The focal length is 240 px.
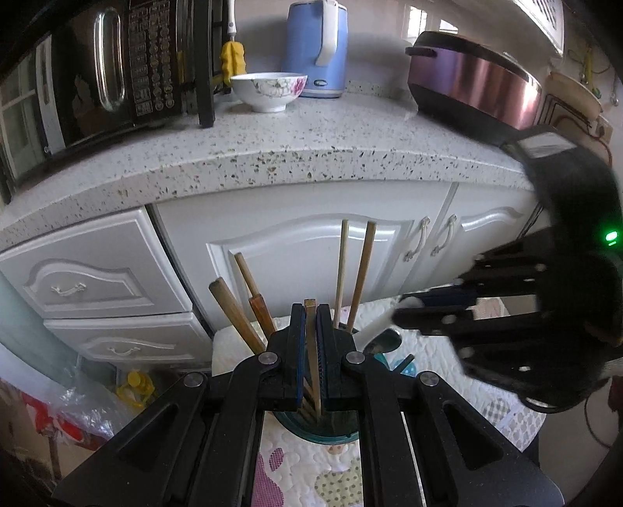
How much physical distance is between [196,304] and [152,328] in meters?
0.107

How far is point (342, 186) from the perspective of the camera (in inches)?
11.26

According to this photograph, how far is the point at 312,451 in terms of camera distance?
23.4cm

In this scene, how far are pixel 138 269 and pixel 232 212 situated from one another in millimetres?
162

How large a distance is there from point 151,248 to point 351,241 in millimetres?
289

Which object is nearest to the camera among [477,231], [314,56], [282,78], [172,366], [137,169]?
[137,169]

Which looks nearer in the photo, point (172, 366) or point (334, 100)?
point (334, 100)

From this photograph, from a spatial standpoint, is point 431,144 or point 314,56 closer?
point 431,144

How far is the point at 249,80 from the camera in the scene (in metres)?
0.264

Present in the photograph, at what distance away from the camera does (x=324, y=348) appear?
0.297 ft

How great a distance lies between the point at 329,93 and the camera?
0.444 m

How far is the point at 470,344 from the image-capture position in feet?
0.330

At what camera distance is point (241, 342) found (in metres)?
0.339

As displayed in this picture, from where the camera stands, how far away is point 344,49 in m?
0.389

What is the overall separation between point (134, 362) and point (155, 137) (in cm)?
54.2

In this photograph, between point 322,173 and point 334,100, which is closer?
point 322,173

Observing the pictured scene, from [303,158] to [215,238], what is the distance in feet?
0.523

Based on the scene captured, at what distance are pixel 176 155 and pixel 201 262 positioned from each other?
0.542 ft

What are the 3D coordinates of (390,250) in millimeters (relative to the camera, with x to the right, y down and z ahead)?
(149, -7, 417)

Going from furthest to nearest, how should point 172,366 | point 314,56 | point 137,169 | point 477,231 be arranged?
point 172,366 → point 477,231 → point 314,56 → point 137,169

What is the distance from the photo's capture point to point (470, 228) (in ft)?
1.422

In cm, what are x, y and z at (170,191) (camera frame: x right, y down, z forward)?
(-14.4, -6.7, 21.7)

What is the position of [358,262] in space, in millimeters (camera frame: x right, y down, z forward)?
(87, 13, 412)
